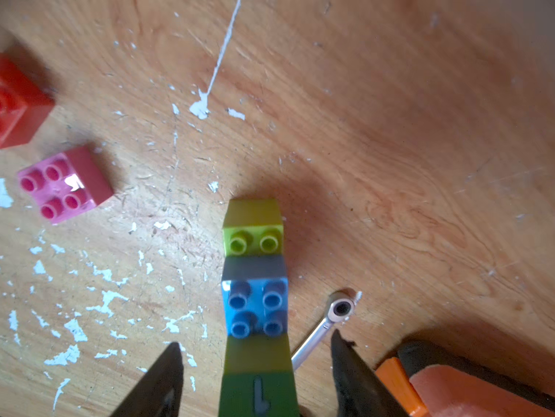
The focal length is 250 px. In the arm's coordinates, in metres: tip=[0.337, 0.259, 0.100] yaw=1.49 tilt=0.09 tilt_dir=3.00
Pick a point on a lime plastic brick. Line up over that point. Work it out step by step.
Lime plastic brick: pixel (252, 229)
Going straight down, the gripper lands at: (260, 308)
Error right in the picture ~ -0.004 m
Error up in the picture ~ 0.030 m
Picture right, in the arm's axes = (cos(yaw), sin(yaw)) = (cos(1.49), sin(1.49)) = (0.081, 0.997)
Picture up, in the arm's axes = (-sin(yaw), cos(yaw)) = (-0.997, 0.081)
Move = error right * picture right + error up * picture up = -0.004 * (0.081, 0.997) + 0.030 * (-0.997, 0.081) = (-0.030, -0.002) m
Target = tip + move = (0.337, 0.259) + (-0.030, -0.002) = (0.307, 0.257) m
Length of the move = sqrt((-0.030)**2 + (-0.002)**2) = 0.030 m
Lined up before moving (within 0.02 m)? 0.030 >= 0.02, so no
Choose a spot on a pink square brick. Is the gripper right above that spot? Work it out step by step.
Pink square brick: pixel (66, 185)
Going straight down, the gripper lands at: (260, 308)
Error right in the picture ~ -0.108 m
Error up in the picture ~ 0.045 m
Picture right, in the arm's axes = (cos(yaw), sin(yaw)) = (cos(1.49), sin(1.49)) = (0.081, 0.997)
Picture up, in the arm's axes = (-sin(yaw), cos(yaw)) = (-0.997, 0.081)
Move = error right * picture right + error up * picture up = -0.108 * (0.081, 0.997) + 0.045 * (-0.997, 0.081) = (-0.054, -0.104) m
Target = tip + move = (0.337, 0.259) + (-0.054, -0.104) = (0.283, 0.155) m
Length of the move = sqrt((-0.054)**2 + (-0.104)**2) = 0.117 m
Lined up (within 0.02 m)? 0.117 >= 0.02, so no
